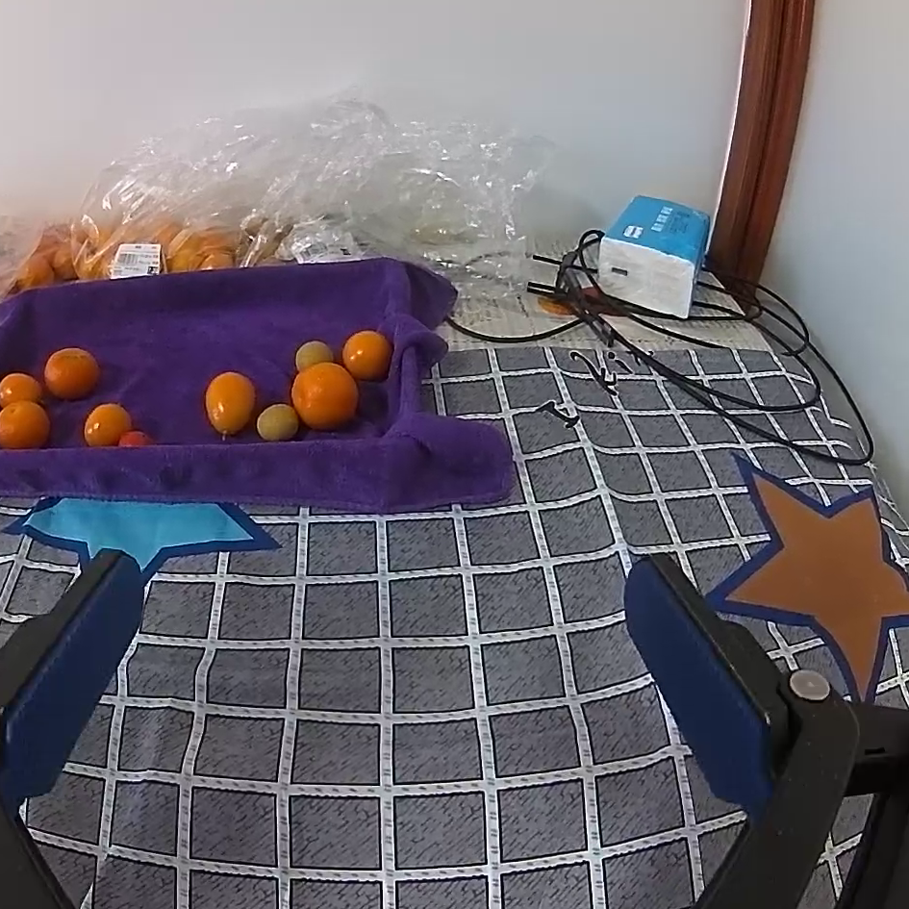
The real-world width of the oval orange fruit seen at <326, 389> is close to 0.040 meters.
Out of the oval orange fruit seen at <326, 389> and the purple towel seen at <161, 337>, closest to the camera is the oval orange fruit.
